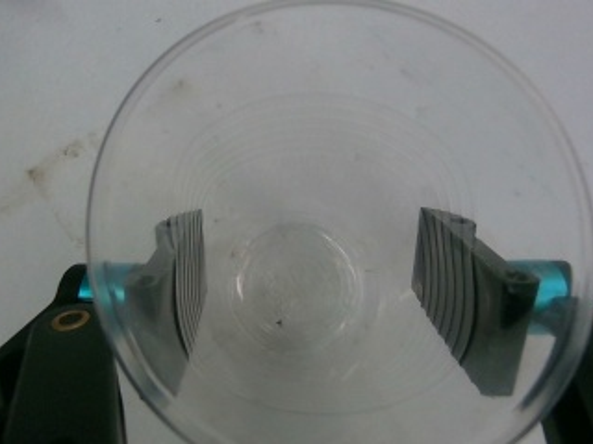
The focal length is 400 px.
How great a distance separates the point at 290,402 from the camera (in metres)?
0.12

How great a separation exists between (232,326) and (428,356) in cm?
6.2

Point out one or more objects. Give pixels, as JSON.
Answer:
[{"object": "clear plastic cup", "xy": [340, 230]}]

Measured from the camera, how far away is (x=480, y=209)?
0.16 meters

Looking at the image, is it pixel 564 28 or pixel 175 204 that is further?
pixel 564 28

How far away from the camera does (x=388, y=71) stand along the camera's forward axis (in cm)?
18.2

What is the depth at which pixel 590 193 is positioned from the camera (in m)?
0.17

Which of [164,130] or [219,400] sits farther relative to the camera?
[164,130]

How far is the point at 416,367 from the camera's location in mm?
125

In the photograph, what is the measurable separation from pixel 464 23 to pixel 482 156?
0.07m

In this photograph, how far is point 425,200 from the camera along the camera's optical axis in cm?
16.2

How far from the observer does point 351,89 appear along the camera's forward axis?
17.7 cm

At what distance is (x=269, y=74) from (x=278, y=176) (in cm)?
5.0

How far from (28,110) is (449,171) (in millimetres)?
177

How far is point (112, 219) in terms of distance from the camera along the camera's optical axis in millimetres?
144

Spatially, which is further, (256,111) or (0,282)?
(256,111)

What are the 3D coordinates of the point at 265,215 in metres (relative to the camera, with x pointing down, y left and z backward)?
(-0.002, 0.012, -0.151)

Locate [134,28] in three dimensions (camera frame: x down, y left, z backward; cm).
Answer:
(-8.9, 7.4, -17.9)
